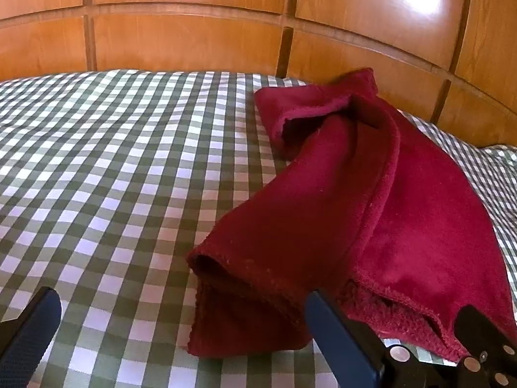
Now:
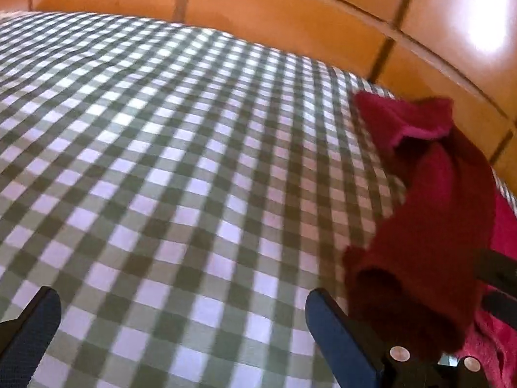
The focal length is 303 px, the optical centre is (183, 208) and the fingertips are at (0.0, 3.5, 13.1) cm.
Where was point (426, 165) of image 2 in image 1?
[310, 142]
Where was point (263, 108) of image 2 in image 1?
[147, 134]
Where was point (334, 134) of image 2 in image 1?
[220, 139]
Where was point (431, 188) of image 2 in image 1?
[305, 163]
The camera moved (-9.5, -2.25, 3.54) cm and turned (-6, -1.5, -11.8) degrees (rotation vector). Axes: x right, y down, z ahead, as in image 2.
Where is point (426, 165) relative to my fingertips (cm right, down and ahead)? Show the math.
Match in image 1: (310, 142)
Lens distortion: too large to triangulate
Estimated depth ≈ 22.4 cm
Right of the camera ≈ 23.9 cm
Down from the camera ≈ -4.2 cm
From the fingertips = (right, down, depth) − fingertips = (23.9, -4.2, 22.4) − (0.0, 3.5, 13.1) = (23.9, -7.7, 9.3) cm
Would closing now pinch that exact spot? no
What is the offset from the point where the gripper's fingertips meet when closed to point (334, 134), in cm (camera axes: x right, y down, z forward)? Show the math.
Match in image 1: (220, 139)
Lens distortion: too large to triangulate
Estimated depth ≈ 29.6 cm
Right of the camera ≈ 16.5 cm
Down from the camera ≈ -8.1 cm
From the fingertips = (right, down, depth) − fingertips = (16.5, -8.1, 29.6) − (0.0, 3.5, 13.1) = (16.5, -11.6, 16.5) cm
Would closing now pinch that exact spot? no
